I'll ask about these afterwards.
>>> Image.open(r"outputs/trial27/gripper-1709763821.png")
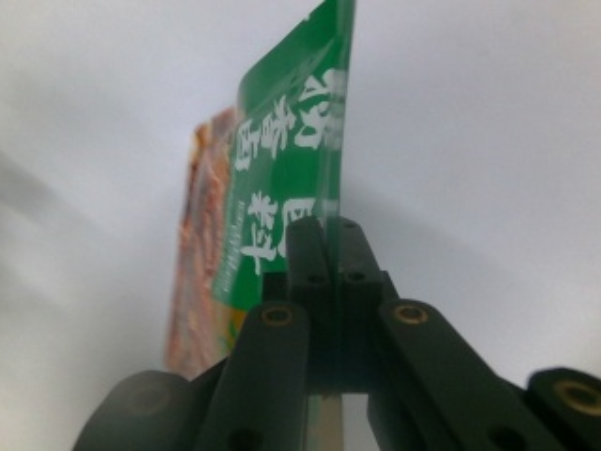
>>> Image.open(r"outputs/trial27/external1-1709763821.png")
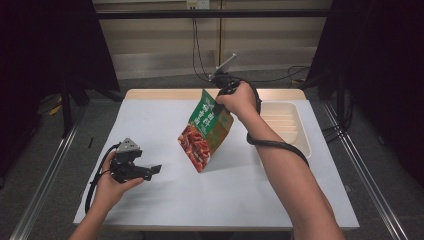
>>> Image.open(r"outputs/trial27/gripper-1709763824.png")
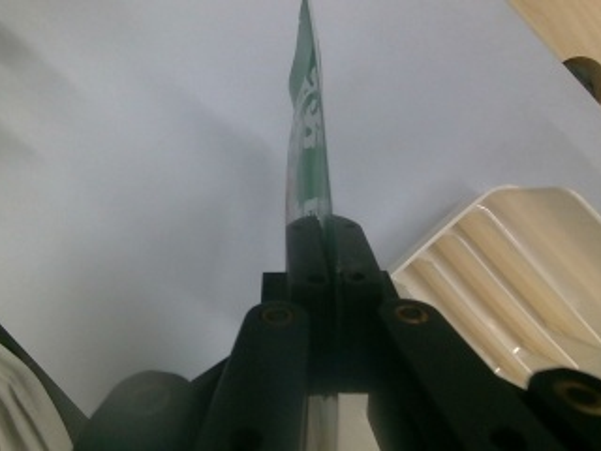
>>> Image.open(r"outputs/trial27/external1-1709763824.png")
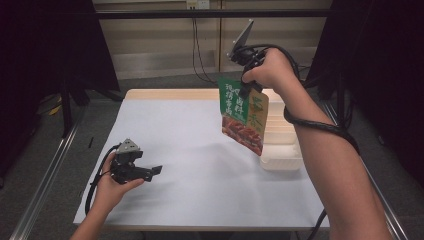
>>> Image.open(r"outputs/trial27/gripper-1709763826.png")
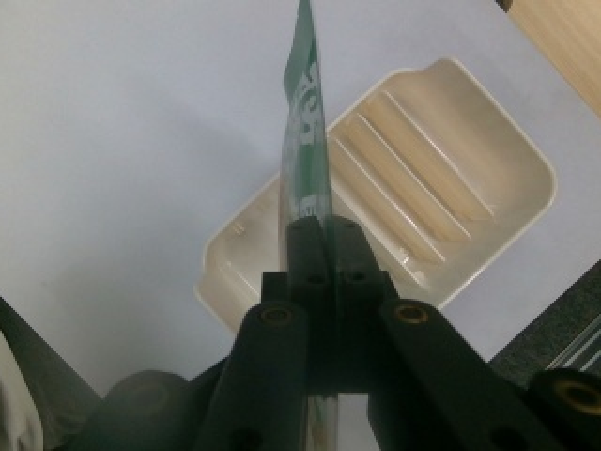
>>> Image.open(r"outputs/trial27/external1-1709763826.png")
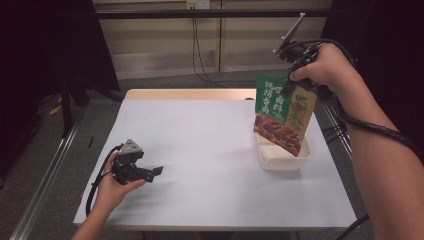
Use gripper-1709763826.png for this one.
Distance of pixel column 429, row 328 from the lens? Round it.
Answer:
The camera is 7 centimetres from pixel column 429, row 328.
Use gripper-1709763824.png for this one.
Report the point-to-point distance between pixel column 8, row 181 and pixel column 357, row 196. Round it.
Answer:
Close to 30 centimetres.
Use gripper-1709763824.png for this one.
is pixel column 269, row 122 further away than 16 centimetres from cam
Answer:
Yep
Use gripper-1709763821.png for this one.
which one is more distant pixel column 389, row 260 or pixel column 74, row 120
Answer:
Pixel column 74, row 120 is farther.
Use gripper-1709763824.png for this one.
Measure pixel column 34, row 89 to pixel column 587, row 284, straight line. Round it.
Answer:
Close to 47 centimetres.
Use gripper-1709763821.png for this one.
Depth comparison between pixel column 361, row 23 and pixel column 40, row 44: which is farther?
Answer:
Probably pixel column 40, row 44.
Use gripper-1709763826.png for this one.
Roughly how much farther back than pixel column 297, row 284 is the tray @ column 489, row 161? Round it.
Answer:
Estimated 24 centimetres.
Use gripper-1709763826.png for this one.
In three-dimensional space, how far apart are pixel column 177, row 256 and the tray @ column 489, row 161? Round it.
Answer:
It comes to 27 centimetres.
